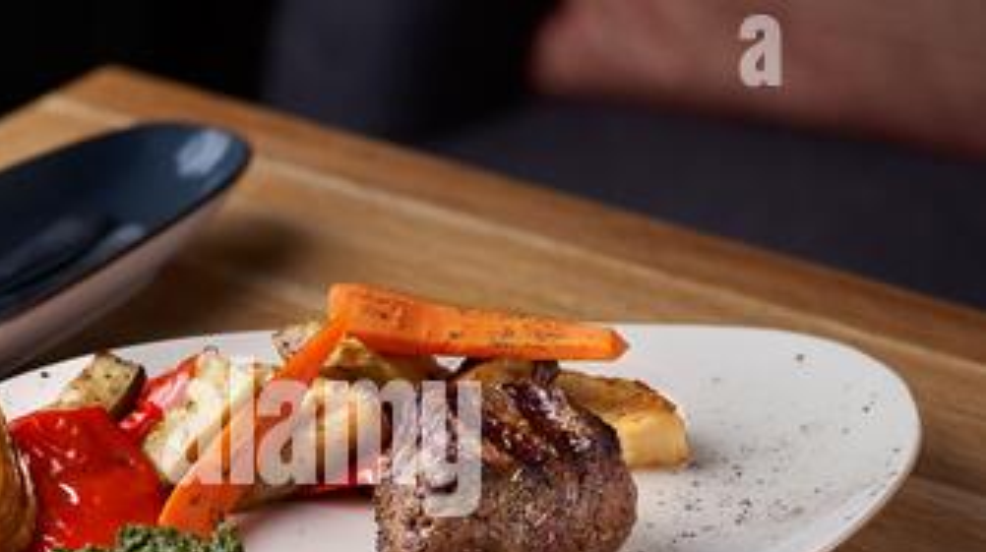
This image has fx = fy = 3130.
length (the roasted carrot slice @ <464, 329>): 3.5 inches
